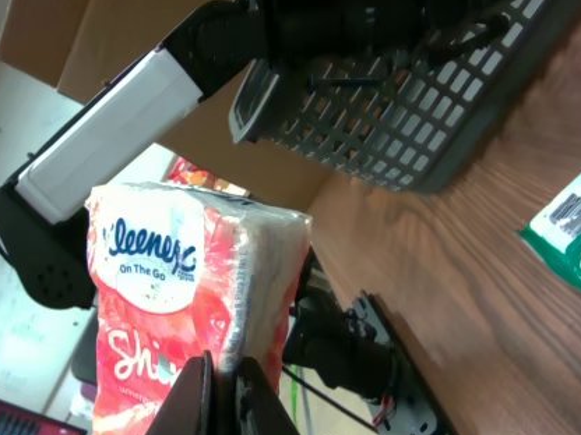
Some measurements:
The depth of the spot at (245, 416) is 68 millimetres.
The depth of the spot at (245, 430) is 65 millimetres.
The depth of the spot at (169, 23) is 879 millimetres.
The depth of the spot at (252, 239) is 92 millimetres.
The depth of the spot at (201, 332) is 99 millimetres.
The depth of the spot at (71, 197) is 361 millimetres.
